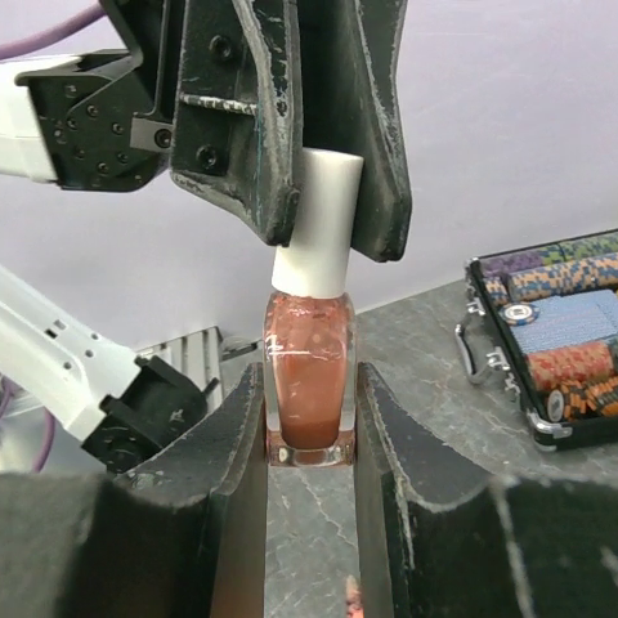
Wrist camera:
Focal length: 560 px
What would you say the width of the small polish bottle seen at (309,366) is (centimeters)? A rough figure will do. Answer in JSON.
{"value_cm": 2}
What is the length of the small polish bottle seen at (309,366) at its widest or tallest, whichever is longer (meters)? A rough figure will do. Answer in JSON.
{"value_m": 0.07}
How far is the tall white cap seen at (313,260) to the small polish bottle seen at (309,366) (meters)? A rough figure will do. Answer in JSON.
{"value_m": 0.02}
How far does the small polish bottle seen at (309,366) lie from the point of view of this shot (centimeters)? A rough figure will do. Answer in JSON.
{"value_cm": 12}
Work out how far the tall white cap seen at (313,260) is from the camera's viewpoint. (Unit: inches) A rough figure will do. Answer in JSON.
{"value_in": 5}
